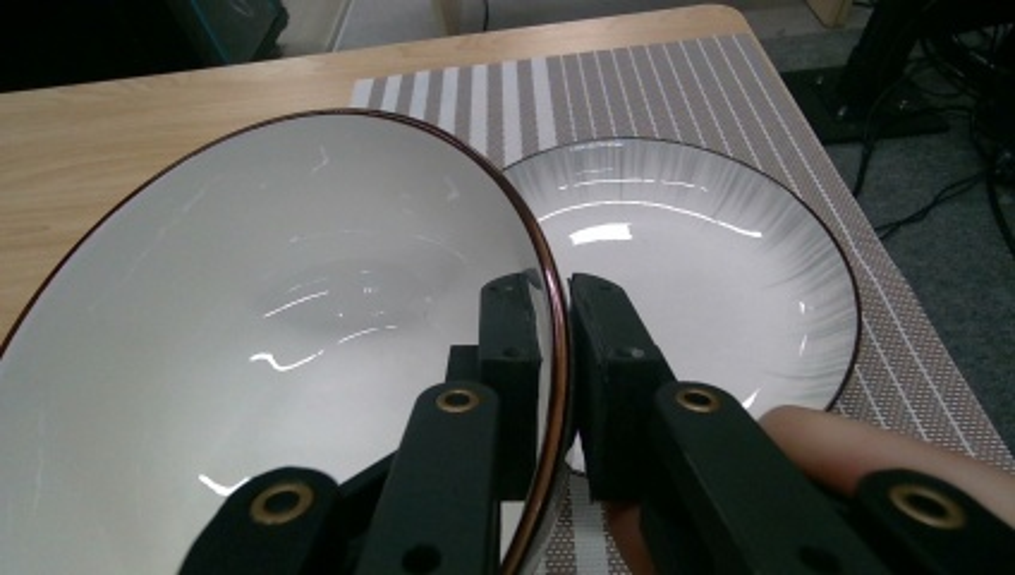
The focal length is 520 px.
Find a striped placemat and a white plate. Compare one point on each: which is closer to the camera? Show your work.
Striped placemat: pixel (695, 92), depth ≈ 35.1 cm
White plate: pixel (661, 216), depth ≈ 27.2 cm
Compare the depths: 27.2 < 35.1
Answer: white plate
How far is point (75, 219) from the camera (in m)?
0.351
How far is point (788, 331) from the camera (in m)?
0.221
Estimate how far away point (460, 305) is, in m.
0.161
